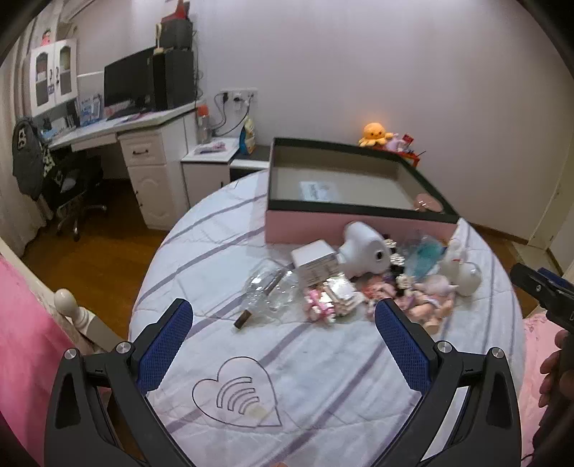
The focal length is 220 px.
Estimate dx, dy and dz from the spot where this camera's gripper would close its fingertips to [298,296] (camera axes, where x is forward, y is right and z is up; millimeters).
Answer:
(80, 17, -25)

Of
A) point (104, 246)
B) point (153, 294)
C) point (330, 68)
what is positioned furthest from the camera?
point (104, 246)

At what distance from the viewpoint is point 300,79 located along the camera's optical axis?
3.631ft

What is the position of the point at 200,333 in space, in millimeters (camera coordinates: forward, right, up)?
(171, -71, -85)

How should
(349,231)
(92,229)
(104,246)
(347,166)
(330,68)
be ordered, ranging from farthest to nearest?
(92,229), (104,246), (330,68), (347,166), (349,231)

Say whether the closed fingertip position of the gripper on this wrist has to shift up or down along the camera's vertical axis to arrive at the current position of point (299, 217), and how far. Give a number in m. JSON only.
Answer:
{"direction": "up", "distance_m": 0.056}

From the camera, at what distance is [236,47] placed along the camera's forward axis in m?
0.98

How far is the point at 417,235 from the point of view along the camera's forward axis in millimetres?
262

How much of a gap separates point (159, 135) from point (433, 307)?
1176 millimetres

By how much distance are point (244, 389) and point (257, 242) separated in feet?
0.55

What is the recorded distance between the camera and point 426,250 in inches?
8.09

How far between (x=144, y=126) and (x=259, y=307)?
3.632ft

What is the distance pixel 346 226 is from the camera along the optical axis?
246 mm

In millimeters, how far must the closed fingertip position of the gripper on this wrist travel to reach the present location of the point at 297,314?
77

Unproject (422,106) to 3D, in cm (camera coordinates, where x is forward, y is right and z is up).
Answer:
(106.9, 93.9, 86.3)

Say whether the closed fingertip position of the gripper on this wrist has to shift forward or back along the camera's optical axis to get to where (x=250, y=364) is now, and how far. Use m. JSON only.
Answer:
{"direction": "forward", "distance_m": 0.025}

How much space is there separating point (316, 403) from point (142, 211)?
4.761 ft

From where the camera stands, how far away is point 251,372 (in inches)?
5.91

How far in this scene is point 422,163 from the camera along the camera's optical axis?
4.374 feet

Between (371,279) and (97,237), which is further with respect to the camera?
(97,237)

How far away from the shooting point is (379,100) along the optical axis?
1116mm

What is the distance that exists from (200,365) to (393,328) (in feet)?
0.48

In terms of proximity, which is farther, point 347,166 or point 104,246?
point 104,246

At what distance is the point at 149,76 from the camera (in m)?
0.83

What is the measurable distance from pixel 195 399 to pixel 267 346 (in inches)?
3.01

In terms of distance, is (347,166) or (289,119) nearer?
(347,166)

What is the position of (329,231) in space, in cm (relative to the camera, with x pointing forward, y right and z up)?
(25.6, 5.7, 0.6)
